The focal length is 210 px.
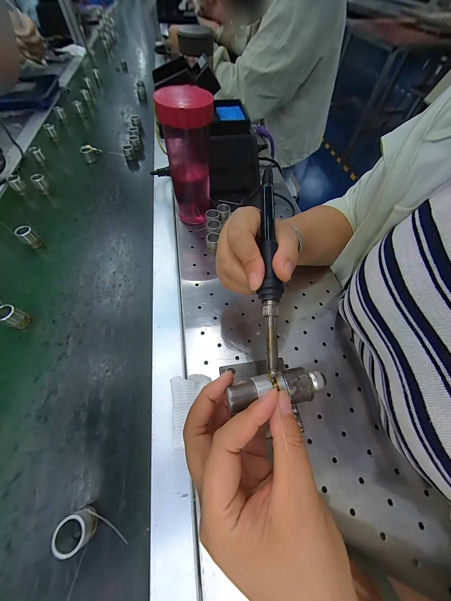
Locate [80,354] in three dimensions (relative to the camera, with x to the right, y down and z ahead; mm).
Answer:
(-184, 68, 264)

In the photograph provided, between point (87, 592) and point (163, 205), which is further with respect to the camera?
point (163, 205)

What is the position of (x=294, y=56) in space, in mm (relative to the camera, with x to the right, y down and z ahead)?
(186, -661, 567)

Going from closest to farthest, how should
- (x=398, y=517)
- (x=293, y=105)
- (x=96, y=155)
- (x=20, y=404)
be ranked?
(x=398, y=517), (x=20, y=404), (x=96, y=155), (x=293, y=105)

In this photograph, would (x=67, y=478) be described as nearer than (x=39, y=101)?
Yes

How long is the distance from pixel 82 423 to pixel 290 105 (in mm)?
982

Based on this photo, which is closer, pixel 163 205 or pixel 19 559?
pixel 19 559

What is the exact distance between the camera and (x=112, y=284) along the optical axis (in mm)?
317

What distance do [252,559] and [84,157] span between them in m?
0.704

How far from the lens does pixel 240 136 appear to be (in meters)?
0.365

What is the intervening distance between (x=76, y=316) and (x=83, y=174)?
0.370 metres

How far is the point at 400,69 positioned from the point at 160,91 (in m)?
2.654

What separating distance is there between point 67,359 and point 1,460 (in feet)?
0.342

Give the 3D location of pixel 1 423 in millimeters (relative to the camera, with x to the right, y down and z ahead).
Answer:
(-242, 133, 226)

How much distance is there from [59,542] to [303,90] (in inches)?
42.30

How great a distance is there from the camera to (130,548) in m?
0.182

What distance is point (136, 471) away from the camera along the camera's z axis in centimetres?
20.9

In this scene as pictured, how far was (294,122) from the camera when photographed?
2.413 feet

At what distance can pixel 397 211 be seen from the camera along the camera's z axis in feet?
0.609

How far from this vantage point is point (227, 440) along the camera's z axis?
12.7cm

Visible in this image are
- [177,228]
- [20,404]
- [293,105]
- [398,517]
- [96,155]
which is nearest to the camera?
[398,517]

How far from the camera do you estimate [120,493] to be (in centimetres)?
20.1

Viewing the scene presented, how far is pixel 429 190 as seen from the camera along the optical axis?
169 millimetres
